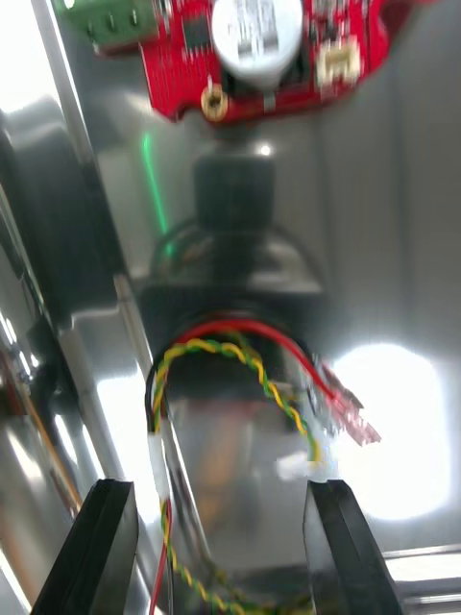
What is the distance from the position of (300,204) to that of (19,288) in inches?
3.17

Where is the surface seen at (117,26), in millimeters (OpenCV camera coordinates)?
(-21, -57, 76)

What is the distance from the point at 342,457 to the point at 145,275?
85 mm

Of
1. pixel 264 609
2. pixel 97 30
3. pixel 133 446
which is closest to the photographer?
pixel 97 30

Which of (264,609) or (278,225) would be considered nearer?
(278,225)

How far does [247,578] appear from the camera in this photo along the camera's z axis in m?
0.142

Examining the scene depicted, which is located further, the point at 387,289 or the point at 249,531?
the point at 249,531

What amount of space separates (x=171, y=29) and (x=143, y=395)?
0.313ft

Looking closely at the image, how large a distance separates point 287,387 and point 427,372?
0.041 metres

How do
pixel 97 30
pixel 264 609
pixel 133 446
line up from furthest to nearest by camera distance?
pixel 264 609, pixel 133 446, pixel 97 30

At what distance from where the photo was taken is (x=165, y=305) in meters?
0.108

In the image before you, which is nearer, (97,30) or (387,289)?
(97,30)

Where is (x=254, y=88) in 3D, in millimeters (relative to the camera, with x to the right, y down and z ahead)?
(6, -44, 76)

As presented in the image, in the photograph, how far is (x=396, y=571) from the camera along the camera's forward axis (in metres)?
0.138

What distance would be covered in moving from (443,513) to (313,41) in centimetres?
14.7

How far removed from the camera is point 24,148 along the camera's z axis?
0.314ft

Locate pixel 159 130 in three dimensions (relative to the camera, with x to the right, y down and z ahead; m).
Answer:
(-0.015, -0.044, 0.093)

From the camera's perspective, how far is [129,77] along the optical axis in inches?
3.52

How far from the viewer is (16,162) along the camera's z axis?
0.097 m

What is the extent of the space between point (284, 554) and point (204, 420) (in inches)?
2.54

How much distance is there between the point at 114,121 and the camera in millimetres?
93

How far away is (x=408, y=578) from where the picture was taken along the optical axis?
139 millimetres

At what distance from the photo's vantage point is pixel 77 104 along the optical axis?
92 millimetres
